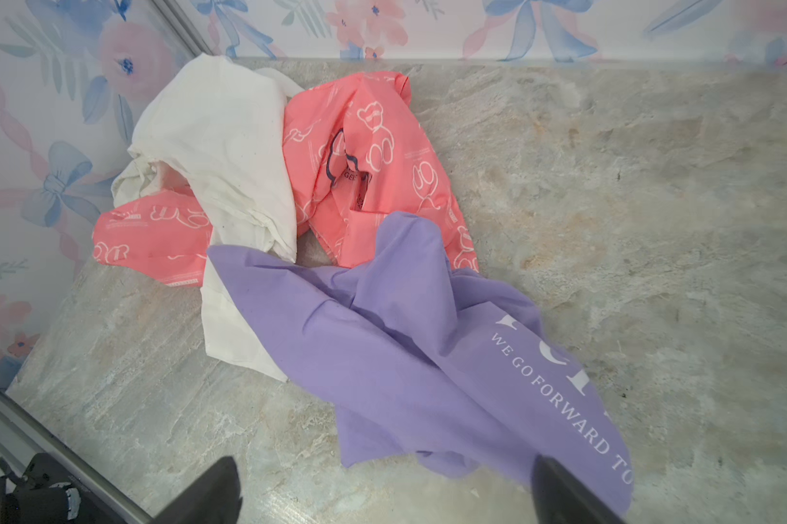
The lavender cloth near column 415, row 342 sits 8 inches from the gripper's fingertips.
The coral-pink cloth near column 364, row 167 sits 12 inches from the gripper's fingertips.
